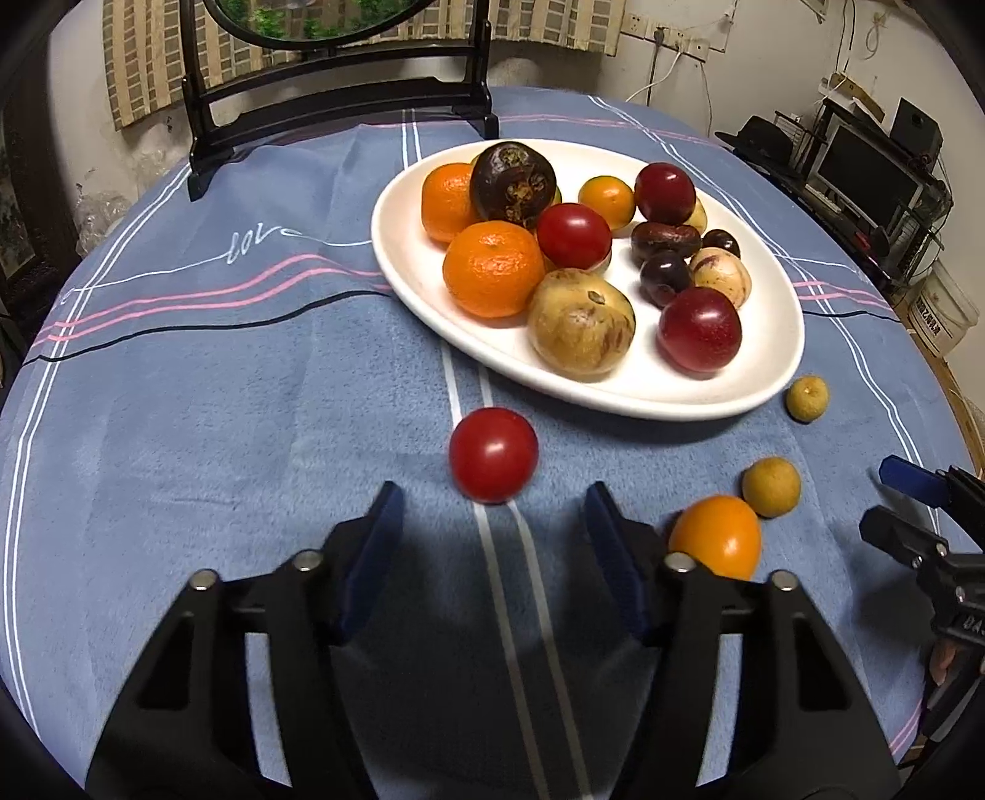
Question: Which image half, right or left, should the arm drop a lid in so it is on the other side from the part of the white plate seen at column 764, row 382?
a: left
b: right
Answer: a

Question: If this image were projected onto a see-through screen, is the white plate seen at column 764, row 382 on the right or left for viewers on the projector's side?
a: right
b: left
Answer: a

